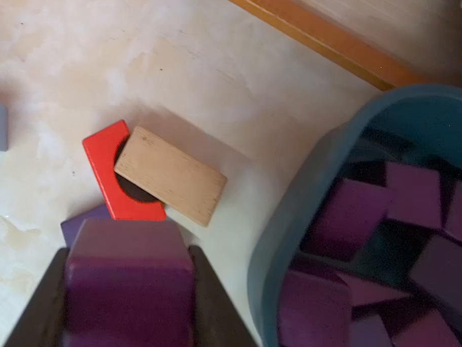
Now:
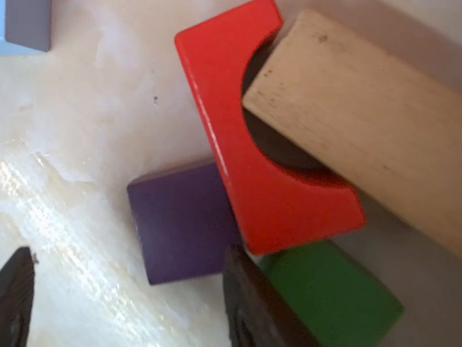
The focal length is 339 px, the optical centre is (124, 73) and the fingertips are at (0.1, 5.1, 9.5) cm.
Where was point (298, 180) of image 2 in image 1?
[139, 203]
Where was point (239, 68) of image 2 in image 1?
[112, 154]
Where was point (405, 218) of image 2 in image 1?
[178, 210]
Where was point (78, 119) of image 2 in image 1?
[27, 191]
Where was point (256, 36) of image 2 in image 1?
[119, 139]
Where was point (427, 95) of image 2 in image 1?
[182, 159]
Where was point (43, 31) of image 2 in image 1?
[4, 139]
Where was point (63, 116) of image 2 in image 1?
[17, 190]
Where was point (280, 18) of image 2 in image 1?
[128, 130]
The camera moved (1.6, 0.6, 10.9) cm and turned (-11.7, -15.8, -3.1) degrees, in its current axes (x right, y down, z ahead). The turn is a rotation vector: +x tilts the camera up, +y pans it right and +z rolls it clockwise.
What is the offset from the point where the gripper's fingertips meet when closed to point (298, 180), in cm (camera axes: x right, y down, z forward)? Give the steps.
In image 1: (139, 203)
Lens distortion: small
Corrected for the turn = (139, 203) rotated by (11.7, 15.8, 3.1) degrees = (228, 135)
Disparity in x = 228 - 298 = -70 px
Pixels from centre = 228 - 124 = 104 px
Depth = (focal length · move right - pixels from centre · move ahead) / disparity = (339 · 1.6 - 104 · 10.9) / (-70) = (542.4 - 1133.6) / (-70) = -591.2 / (-70) = 8.4 cm
Right of the camera ≈ 4.3 cm
Down from the camera ≈ 2.5 cm
Offset = (right, down, depth) - fingertips = (4.3, 2.5, 8.4) - (0.1, 5.1, 9.5) = (4.2, -2.6, -1.1) cm
If I closed now, would that point be between the fingertips? no
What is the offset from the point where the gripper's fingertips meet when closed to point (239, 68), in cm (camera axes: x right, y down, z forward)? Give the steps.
In image 1: (112, 154)
Lens distortion: small
Corrected for the turn = (112, 154) rotated by (11.7, 15.8, 3.1) degrees = (204, 86)
Disparity in x = 204 - 239 = -35 px
Pixels from centre = 204 - 124 = 80 px
Depth = (focal length · move right - pixels from centre · move ahead) / disparity = (339 · 1.6 - 80 · 10.9) / (-35) = (542.4 - 872) / (-35) = -329.6 / (-35) = 9.4 cm
Right of the camera = (x - centre x) · depth / focal length = (239 - 124) · 9.4 / 339 = 3.2 cm
Down from the camera = (y - centre y) · depth / focal length = (68 - 73) · 9.4 / 339 = -0.1 cm
Offset = (right, down, depth) - fingertips = (3.2, -0.1, 9.4) - (0.1, 5.1, 9.5) = (3.1, -5.2, -0.1) cm
If I closed now, would that point be between the fingertips? no
